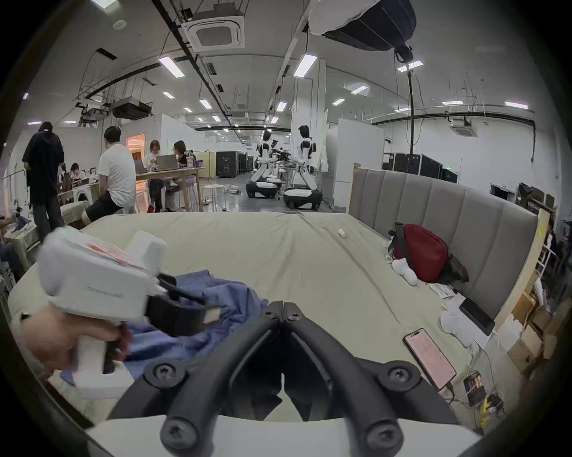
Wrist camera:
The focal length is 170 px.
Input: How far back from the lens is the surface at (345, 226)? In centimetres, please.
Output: I'd estimate 93 centimetres.
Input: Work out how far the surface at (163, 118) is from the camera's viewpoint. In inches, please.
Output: Somewhere near 180 inches.
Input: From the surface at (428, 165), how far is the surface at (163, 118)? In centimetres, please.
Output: Around 877 centimetres, point to point.
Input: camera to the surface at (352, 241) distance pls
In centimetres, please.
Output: 74 centimetres, roughly.
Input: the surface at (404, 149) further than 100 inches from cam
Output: Yes.
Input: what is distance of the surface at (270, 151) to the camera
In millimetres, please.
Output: About 3383 millimetres from the camera.
